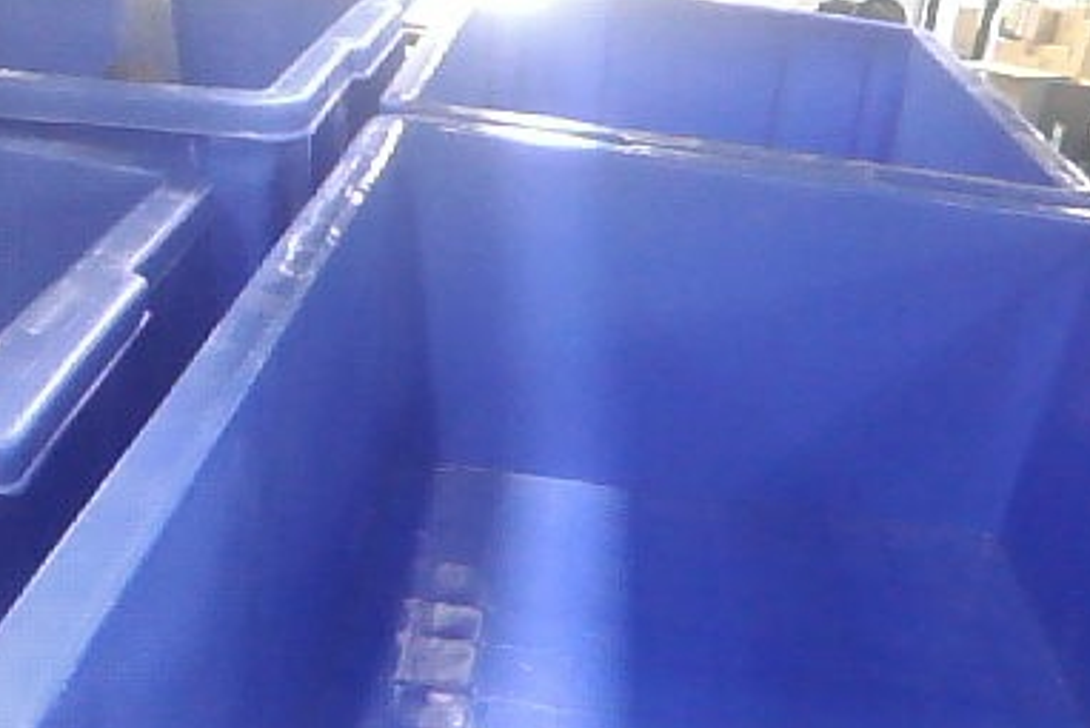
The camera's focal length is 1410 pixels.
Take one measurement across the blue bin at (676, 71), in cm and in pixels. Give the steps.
True span ≈ 34.5 cm
Edges: (426, 37), (1023, 120)
Span in the image = sqrt((1023 - 426)^2 + (120 - 37)^2) = 603 px
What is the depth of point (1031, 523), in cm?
66.8
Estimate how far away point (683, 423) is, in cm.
68.6
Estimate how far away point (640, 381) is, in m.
0.676
